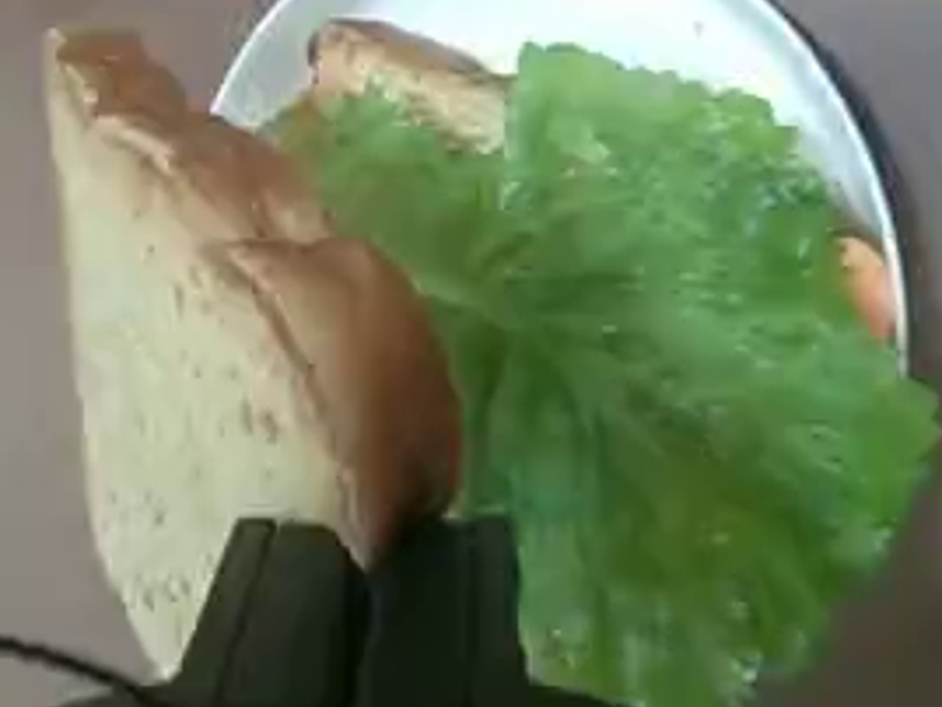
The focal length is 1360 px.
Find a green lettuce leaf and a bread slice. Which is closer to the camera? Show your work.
Green lettuce leaf: at (695, 432), depth ≈ 24.6 cm
Bread slice: at (257, 362), depth ≈ 15.1 cm
Depths: 15.1 < 24.6
Closer: bread slice
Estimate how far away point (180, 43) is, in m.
0.378
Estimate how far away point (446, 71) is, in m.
0.303
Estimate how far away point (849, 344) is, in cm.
23.2
